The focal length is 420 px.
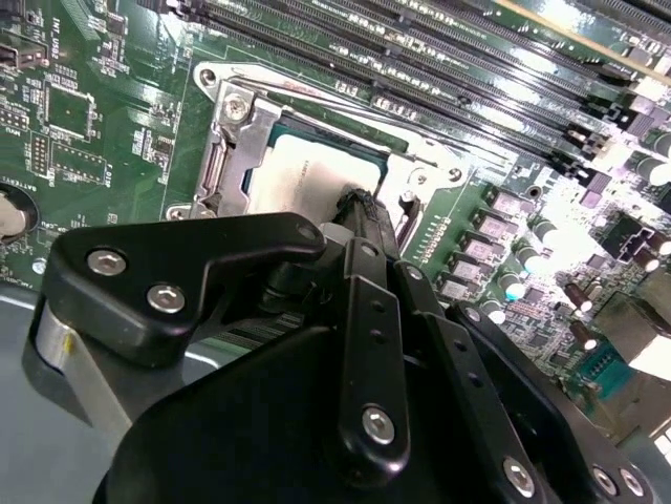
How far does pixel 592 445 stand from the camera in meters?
0.09

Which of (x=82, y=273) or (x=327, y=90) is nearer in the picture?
(x=82, y=273)

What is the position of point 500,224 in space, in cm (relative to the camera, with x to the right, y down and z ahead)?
(6.4, -0.9, 15.9)

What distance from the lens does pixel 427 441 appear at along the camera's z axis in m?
0.07

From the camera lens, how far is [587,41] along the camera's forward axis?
0.435ft

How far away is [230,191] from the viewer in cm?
15.6

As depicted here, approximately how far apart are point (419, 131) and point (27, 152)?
0.15 meters

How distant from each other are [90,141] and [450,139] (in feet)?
0.44

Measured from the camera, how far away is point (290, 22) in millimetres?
132

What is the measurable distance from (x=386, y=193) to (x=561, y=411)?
9.0 cm

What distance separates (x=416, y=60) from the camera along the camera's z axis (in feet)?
0.45

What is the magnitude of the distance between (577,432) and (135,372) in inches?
3.58

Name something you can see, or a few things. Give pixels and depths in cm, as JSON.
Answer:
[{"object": "cpu", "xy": [299, 173], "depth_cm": 15.0}]

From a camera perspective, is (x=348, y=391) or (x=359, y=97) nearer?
(x=348, y=391)

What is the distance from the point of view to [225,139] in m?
0.15

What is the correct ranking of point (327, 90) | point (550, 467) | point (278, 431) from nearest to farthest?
point (278, 431) < point (550, 467) < point (327, 90)

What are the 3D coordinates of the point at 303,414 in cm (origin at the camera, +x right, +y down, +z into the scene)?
(-0.5, 2.8, 6.9)

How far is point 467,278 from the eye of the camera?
172 millimetres
